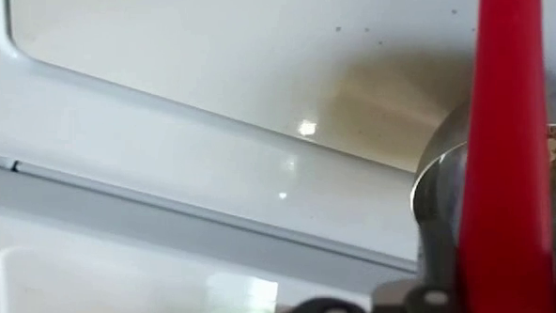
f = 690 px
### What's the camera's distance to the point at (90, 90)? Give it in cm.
40.6 centimeters

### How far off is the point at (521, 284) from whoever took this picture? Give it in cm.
13.5 centimeters

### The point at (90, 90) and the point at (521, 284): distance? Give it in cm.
31.7 centimeters

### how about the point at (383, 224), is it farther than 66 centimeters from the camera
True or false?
False

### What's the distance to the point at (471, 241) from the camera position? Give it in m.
0.141 meters

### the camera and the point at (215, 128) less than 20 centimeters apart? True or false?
False

